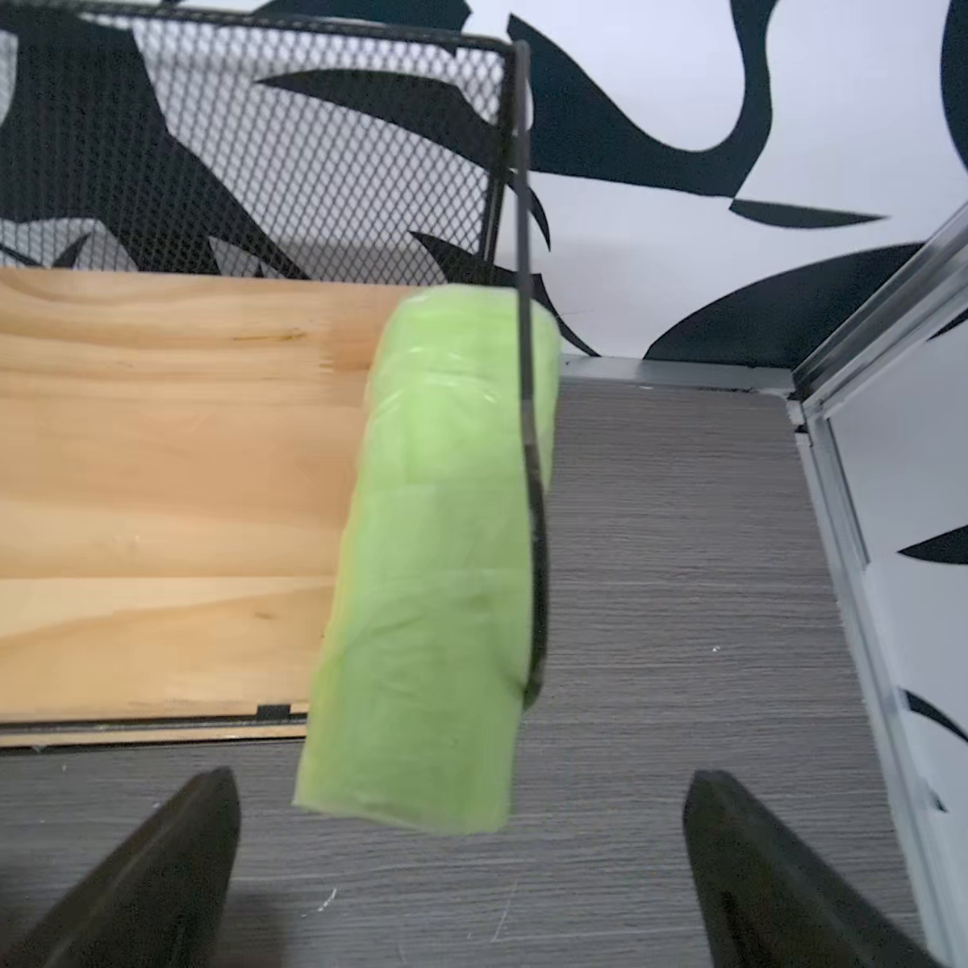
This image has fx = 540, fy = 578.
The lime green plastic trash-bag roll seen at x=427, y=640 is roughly 5 centimetres across.
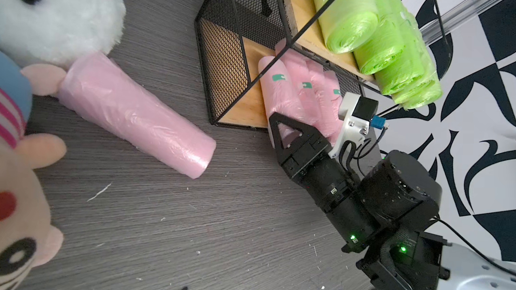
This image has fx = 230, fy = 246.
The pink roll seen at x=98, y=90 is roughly 5 centimetres across.
